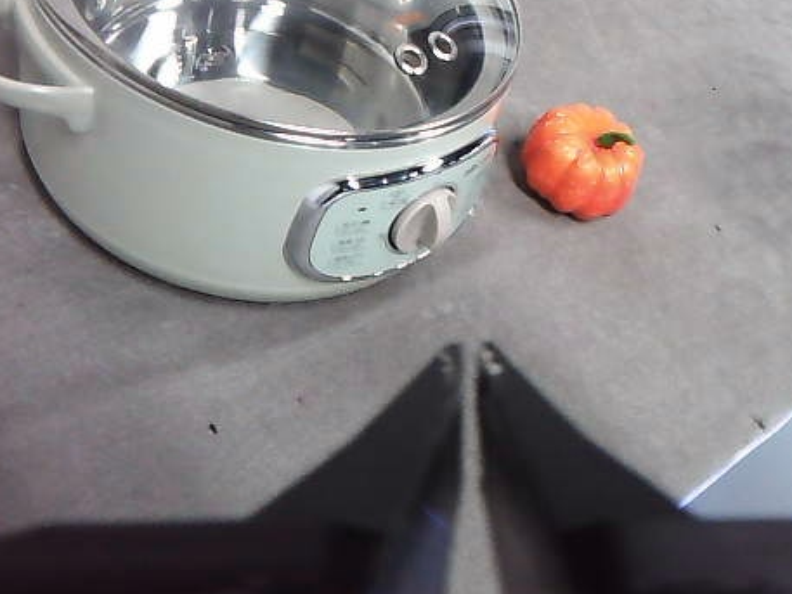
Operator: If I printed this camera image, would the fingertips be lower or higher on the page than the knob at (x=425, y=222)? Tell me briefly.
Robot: In the camera image, the fingertips appear lower than the knob at (x=425, y=222).
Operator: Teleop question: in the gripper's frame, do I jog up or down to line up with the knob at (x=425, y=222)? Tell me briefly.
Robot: The gripper should go down.
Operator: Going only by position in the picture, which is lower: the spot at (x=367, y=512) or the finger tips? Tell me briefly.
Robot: In the picture, the spot at (x=367, y=512) appears lower than the finger tips.
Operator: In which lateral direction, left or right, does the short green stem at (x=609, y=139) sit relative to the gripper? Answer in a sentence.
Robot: The lateral correction needed for the short green stem at (x=609, y=139) is to the right.
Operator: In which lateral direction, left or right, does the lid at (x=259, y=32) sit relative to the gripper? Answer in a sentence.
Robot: The lateral correction needed for the lid at (x=259, y=32) is to the left.
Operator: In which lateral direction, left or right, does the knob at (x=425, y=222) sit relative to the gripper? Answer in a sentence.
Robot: The lateral correction needed for the knob at (x=425, y=222) is to the left.
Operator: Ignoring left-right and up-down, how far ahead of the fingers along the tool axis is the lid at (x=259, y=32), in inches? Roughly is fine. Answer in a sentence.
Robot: The gripper's remaining advance to be level with the lid at (x=259, y=32) is 15 inches.
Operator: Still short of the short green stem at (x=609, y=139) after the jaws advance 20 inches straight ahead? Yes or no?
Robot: No
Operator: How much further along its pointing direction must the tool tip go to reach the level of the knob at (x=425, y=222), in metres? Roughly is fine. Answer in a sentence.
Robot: The forward distance from the fingertips along the gripper's axis to the knob at (x=425, y=222) is 0.24 metres.
